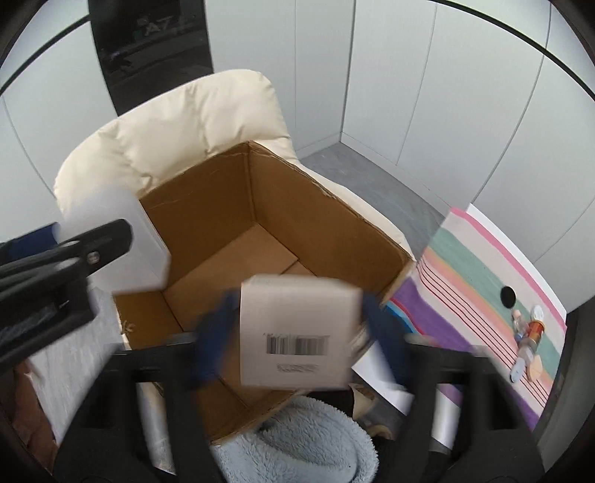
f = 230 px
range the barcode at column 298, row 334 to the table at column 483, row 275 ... 0.531 m
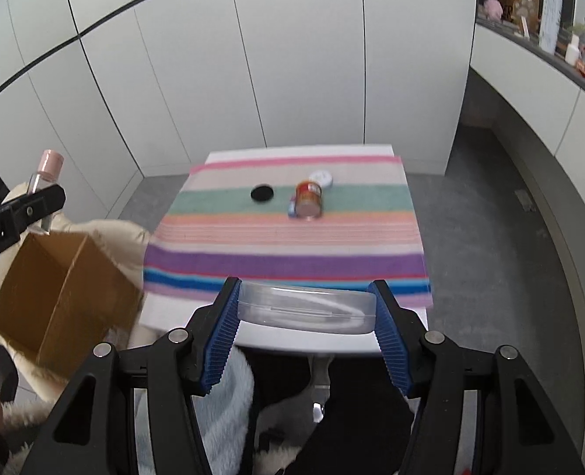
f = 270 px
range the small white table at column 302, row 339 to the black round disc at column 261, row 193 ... 0.356 m
